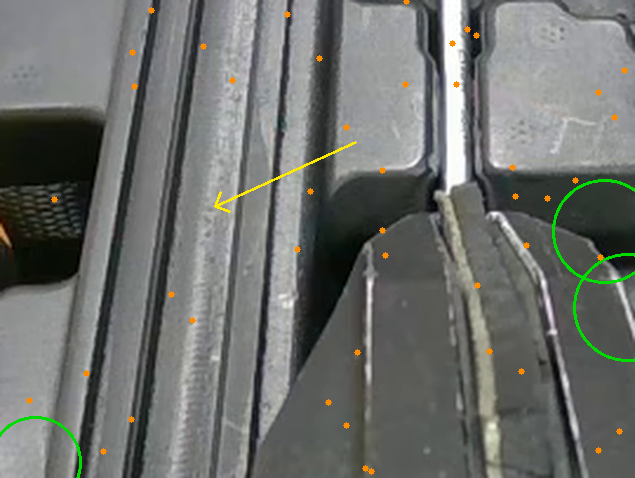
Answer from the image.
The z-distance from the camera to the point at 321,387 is 6.9 centimetres.
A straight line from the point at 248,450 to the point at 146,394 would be 1.4 centimetres long.
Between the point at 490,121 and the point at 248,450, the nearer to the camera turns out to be the point at 248,450.
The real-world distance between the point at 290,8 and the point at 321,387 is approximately 6.4 centimetres.
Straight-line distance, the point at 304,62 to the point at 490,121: 2.4 centimetres.
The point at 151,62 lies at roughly 11.9 centimetres from the camera.
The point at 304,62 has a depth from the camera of 11.5 centimetres.
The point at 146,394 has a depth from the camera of 10.0 centimetres.
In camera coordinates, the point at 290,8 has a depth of 11.9 centimetres.
